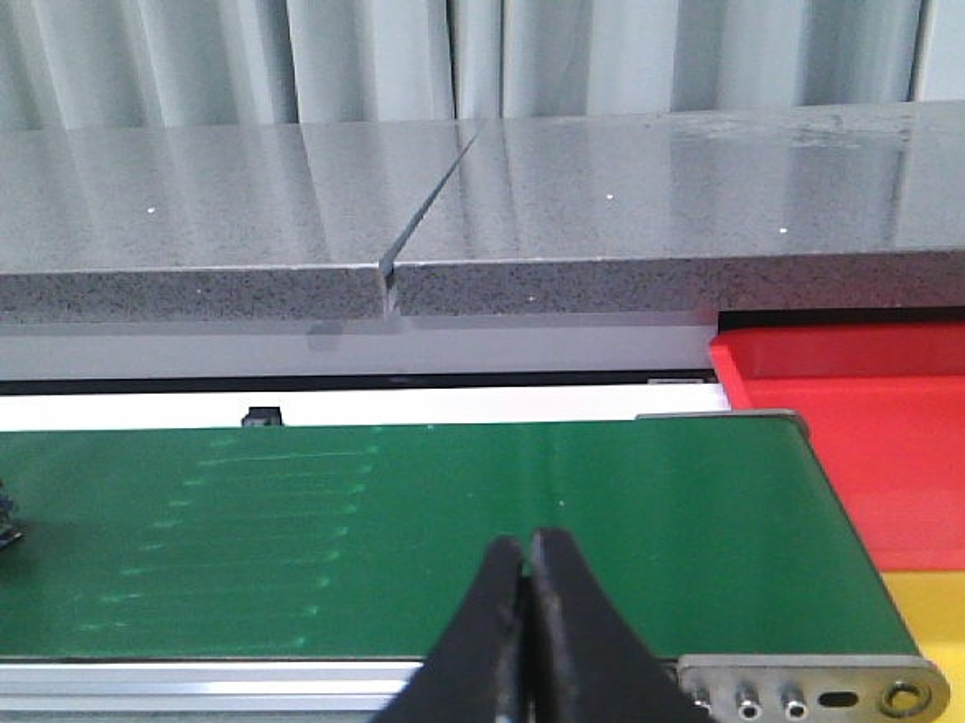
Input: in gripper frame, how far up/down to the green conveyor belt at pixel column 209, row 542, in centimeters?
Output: down by 10.0
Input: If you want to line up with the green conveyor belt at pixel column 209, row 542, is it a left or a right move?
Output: left
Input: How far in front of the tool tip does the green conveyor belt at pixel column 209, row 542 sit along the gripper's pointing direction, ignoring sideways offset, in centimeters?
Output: 17.4
